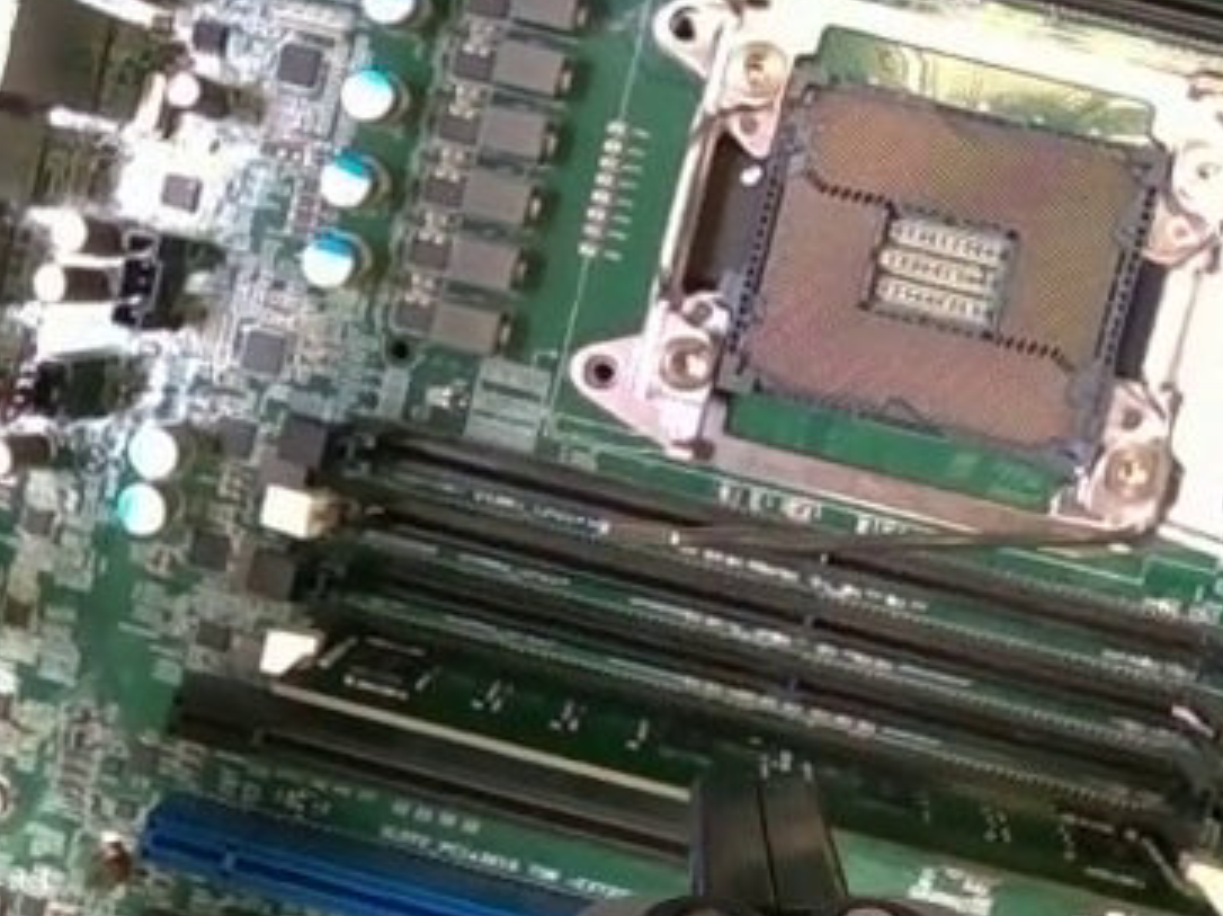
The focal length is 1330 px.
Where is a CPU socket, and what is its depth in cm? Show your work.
Location: (910, 248)
Endpoints: (886, 513), (1005, 16)
Size in pixels = √((1005 - 886)² + (513 - 16)²) = 511 px
True size ≈ 8.0 cm
Depth = focal length · true size / size in pixels = 1330 · 8.0 / 511 = 20.8 cm
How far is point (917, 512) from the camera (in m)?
0.209
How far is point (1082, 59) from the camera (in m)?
0.206
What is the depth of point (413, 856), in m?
0.216
